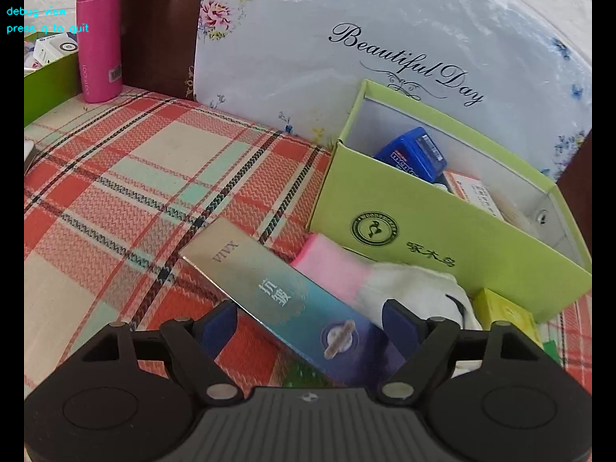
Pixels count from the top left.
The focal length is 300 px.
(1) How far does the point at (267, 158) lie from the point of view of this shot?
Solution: approximately 11.5 in
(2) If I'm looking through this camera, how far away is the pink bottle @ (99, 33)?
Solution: approximately 9.4 in
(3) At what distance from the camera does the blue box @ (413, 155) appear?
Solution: approximately 10.2 in
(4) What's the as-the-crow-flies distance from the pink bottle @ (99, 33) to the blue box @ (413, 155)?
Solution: approximately 15.8 in
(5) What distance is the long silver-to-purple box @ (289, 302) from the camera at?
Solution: approximately 6.2 in
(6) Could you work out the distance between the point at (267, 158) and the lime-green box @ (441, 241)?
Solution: approximately 7.2 in
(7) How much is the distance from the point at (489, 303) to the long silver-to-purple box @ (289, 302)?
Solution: approximately 6.5 in
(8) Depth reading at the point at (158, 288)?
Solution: approximately 7.0 in
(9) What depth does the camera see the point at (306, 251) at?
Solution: approximately 8.4 in
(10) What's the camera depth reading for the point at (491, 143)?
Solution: approximately 11.0 in
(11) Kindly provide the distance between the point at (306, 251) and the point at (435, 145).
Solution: approximately 7.4 in
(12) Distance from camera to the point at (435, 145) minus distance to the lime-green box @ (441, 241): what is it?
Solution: approximately 3.2 in
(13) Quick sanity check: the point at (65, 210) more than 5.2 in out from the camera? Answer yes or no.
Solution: yes
